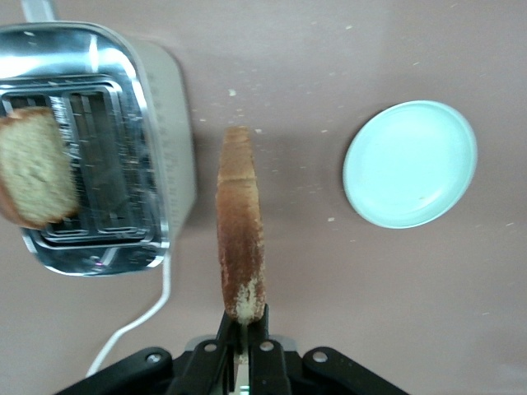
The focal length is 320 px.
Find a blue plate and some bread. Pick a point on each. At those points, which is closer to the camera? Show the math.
Blue plate: pixel (410, 160), depth ≈ 49.7 cm
Bread: pixel (37, 185), depth ≈ 28.9 cm
Compare the depths: 28.9 < 49.7
Answer: bread
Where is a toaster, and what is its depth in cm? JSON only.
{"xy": [112, 90], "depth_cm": 27.9}
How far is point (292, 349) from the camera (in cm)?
61.0
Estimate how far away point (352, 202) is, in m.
0.499
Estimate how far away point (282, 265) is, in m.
0.563
